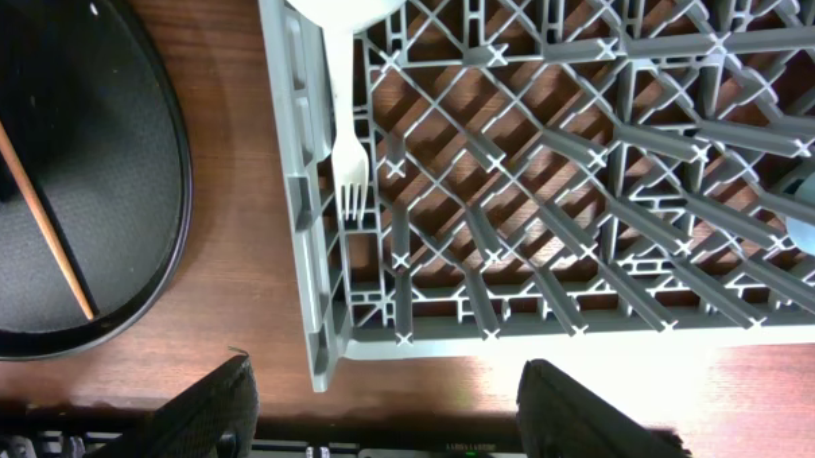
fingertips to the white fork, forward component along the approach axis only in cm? 21.3 cm
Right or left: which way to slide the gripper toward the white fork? left
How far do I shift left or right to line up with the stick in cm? 29.1 cm left
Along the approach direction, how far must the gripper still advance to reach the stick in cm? 24.7 cm
